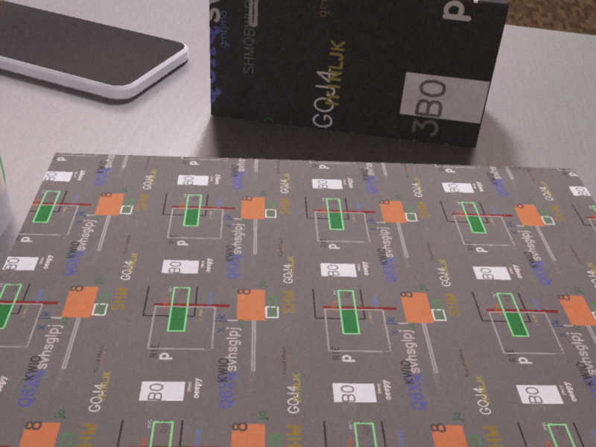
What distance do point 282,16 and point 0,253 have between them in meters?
0.166

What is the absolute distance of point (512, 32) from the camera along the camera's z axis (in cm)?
50.0

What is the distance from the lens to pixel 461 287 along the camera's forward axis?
0.246 meters

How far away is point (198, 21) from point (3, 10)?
4.86 inches

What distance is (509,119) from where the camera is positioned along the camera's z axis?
392 millimetres

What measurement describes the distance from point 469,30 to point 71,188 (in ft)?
0.625

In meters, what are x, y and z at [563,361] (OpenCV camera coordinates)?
(0.082, 0.043, 0.220)

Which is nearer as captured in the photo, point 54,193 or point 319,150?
point 54,193

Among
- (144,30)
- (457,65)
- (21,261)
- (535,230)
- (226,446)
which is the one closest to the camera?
(226,446)

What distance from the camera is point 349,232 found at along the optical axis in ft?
0.878

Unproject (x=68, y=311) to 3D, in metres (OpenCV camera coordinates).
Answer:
(-0.072, 0.028, 0.225)

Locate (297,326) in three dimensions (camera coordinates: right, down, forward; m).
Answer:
(0.000, 0.033, 0.226)

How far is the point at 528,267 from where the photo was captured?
0.844ft

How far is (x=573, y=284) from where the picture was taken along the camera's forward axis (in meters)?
0.251

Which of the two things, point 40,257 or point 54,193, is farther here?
point 54,193

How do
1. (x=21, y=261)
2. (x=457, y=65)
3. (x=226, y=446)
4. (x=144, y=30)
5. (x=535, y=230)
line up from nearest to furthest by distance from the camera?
(x=226, y=446) → (x=21, y=261) → (x=535, y=230) → (x=457, y=65) → (x=144, y=30)

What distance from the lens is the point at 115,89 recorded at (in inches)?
14.91

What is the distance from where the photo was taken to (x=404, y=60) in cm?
34.2

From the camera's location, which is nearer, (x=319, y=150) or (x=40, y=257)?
(x=40, y=257)

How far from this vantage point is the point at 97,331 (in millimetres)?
219

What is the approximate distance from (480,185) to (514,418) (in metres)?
0.122

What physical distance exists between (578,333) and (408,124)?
16.0 cm

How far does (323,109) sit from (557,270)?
153 millimetres
